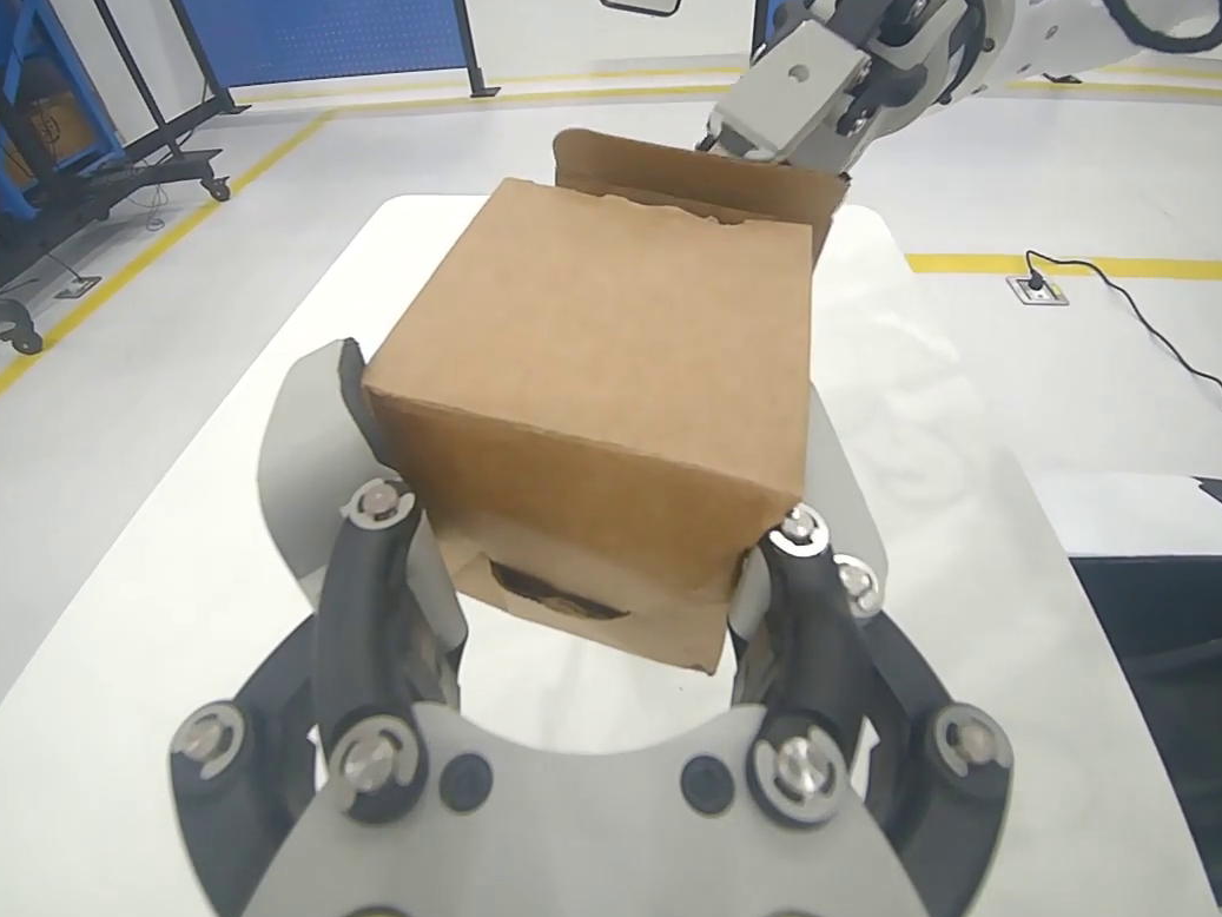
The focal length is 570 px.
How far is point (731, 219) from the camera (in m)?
0.130
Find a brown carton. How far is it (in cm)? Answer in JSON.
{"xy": [593, 390], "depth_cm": 9.4}
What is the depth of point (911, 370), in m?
0.445
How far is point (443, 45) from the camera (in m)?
2.881
